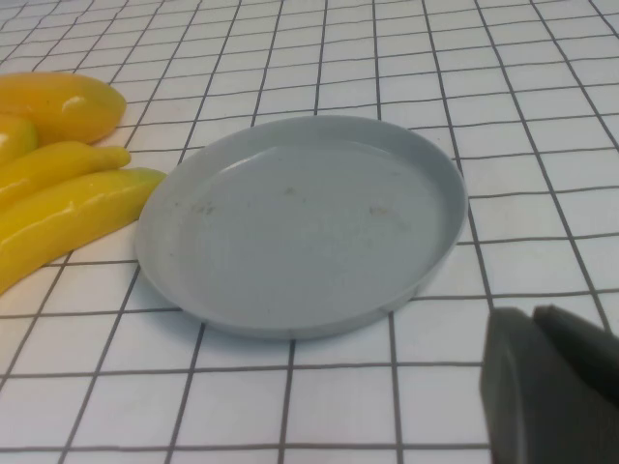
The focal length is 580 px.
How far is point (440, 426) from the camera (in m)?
0.242
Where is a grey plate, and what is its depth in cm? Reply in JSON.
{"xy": [302, 227], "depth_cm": 33.9}
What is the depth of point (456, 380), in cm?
25.7
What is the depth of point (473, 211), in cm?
33.6
